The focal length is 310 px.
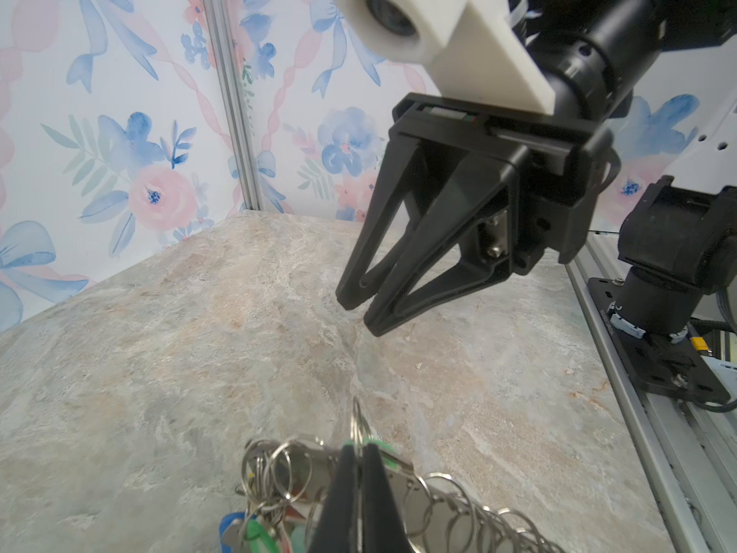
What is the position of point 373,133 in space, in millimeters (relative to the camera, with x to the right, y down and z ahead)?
(10, -288, 678)

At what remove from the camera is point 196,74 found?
2.134 feet

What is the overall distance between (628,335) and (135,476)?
49.9 cm

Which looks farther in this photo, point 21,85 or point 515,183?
point 21,85

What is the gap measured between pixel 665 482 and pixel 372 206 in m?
0.295

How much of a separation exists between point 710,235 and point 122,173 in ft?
2.591

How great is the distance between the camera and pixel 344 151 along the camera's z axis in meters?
0.717

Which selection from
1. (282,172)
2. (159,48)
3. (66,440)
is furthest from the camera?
(282,172)

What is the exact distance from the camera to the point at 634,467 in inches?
9.63

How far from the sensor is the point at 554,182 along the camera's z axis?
0.128 m

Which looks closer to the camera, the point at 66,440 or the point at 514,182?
the point at 514,182

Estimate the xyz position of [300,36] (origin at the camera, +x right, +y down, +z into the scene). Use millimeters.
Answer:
(-141, -460, 640)

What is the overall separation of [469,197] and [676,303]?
1.149 feet

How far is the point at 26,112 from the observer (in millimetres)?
412

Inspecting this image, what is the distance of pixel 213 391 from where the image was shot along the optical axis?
0.999 ft

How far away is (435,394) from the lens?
30.1cm

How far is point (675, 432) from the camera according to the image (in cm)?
27.1

